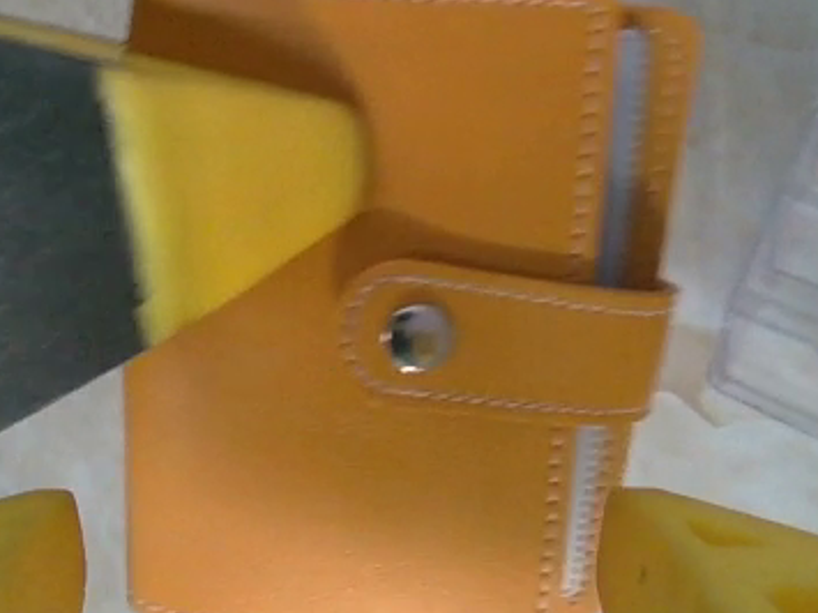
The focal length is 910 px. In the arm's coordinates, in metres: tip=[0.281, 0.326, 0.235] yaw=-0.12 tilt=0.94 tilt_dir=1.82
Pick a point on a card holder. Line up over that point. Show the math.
Card holder: pixel (349, 475)
Going straight down, the gripper lands at: (494, 544)
Offset right in the image ≈ -0.018 m
Offset up in the image ≈ 0.010 m
Image right, in the arm's axes = (cos(yaw), sin(yaw)) = (cos(-0.12), sin(-0.12)) = (0.993, -0.120)
Image up, in the arm's axes = (-sin(yaw), cos(yaw)) = (0.120, 0.993)
Move = offset right * image right + offset up * image up = -0.018 * (0.993, -0.120) + 0.010 * (0.120, 0.993) = (-0.017, 0.012) m
Goal = tip + move = (0.281, 0.326) + (-0.017, 0.012) = (0.264, 0.338) m
Distance to move = sqrt((-0.017)^2 + 0.012^2) = 0.021 m
Lined up to begin with (within 0.02 m)? 0.021 >= 0.02, so no
